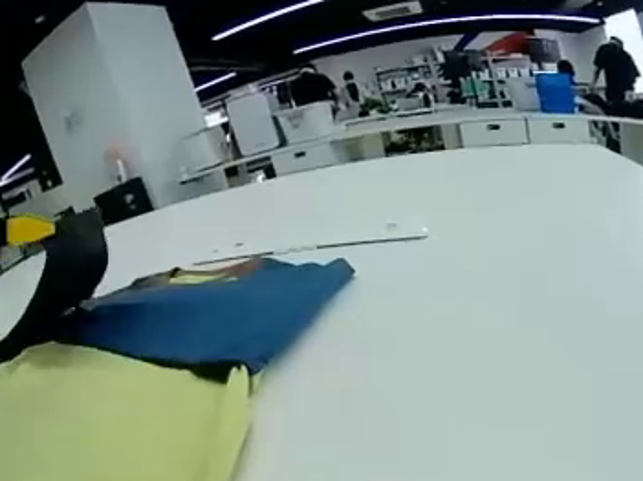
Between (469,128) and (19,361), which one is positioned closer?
(19,361)

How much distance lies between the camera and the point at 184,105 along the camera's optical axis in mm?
3162

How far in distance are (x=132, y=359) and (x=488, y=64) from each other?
20.688 ft

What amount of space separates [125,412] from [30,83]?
151.60 inches

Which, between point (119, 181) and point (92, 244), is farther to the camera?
point (119, 181)

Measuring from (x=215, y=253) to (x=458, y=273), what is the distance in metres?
0.32

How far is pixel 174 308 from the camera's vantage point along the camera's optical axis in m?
0.32

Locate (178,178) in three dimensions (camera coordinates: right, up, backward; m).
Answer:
(-1.098, 0.528, -2.894)

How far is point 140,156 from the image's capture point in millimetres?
2661

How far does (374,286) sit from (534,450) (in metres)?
0.19

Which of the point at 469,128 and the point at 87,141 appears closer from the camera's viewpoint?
the point at 469,128

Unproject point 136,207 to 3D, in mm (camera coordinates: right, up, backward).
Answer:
(-1308, 284, -2561)

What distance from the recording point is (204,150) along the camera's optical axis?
2698 millimetres

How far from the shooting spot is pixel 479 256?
0.32 metres

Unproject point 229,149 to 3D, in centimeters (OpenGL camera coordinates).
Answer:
(-64.2, 69.2, -274.2)

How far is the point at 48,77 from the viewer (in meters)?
2.59

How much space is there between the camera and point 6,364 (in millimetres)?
317

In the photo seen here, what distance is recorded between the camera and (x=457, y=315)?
24.1 centimetres

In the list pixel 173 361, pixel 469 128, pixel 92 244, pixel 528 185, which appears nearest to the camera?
pixel 173 361

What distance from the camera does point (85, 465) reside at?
0.15 metres

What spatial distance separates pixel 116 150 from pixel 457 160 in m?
2.74

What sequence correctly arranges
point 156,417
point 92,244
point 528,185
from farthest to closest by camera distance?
point 528,185 → point 92,244 → point 156,417

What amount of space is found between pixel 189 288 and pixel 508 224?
333 millimetres
